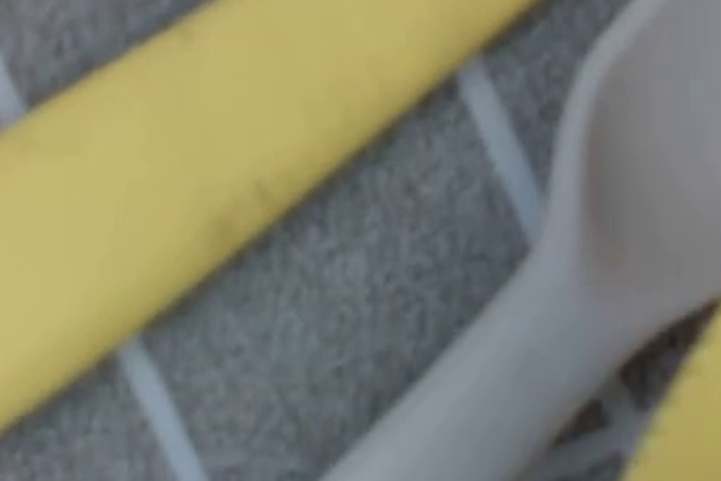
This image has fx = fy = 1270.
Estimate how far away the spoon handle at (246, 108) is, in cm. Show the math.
Real size ≈ 1.8 cm
Opposite edges: (183, 21), (308, 193)
Size in pixels = √((308 − 183)² + (193 − 21)²) = 213 px
Depth = focal length × real size ÷ size in pixels = 1270 × 1.8 ÷ 213 = 10.7 cm
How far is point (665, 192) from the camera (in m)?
0.11
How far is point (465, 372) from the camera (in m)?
0.11
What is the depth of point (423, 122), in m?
0.11
